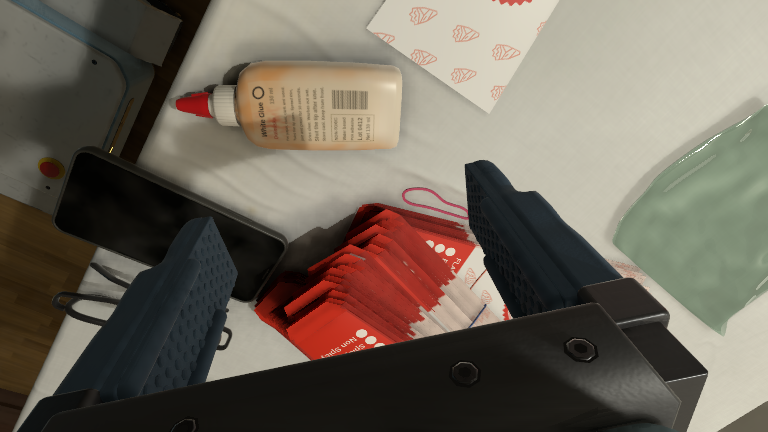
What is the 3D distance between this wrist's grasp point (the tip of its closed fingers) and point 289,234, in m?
0.190

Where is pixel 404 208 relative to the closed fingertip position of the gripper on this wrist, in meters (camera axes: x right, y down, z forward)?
(0.032, -0.008, 0.177)

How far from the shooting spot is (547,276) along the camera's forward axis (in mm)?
88

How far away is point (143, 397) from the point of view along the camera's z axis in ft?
0.216

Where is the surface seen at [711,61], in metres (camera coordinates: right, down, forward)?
(0.244, -0.115, 0.293)

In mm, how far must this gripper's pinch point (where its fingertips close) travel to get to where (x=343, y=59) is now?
158

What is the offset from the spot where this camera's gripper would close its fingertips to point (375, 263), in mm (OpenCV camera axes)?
(8, 35, 149)

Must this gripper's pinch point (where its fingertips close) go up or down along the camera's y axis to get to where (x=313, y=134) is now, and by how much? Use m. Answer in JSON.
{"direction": "up", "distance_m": 0.056}

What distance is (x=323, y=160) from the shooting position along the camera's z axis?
30.1cm

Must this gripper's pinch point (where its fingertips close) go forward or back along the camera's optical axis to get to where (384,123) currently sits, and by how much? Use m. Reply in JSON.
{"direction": "forward", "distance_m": 0.108}

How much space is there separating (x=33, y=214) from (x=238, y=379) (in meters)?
1.348

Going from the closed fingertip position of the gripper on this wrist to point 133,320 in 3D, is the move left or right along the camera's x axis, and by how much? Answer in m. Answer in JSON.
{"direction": "left", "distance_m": 0.048}

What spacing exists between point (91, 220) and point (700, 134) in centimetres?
48.6

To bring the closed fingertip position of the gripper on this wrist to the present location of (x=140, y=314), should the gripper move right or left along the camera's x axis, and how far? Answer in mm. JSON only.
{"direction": "left", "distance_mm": 48}

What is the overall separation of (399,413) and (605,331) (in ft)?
0.112

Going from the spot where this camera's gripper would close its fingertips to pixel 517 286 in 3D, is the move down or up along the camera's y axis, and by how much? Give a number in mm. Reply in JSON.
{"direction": "down", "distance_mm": 18}

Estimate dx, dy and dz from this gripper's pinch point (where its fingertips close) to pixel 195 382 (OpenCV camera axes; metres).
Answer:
(-0.038, 0.044, -0.044)

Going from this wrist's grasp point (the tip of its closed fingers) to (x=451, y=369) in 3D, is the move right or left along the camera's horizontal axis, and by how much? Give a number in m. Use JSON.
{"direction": "right", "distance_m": 0.025}

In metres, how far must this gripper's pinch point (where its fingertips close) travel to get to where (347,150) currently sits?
0.156

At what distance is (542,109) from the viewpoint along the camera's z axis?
0.979 feet
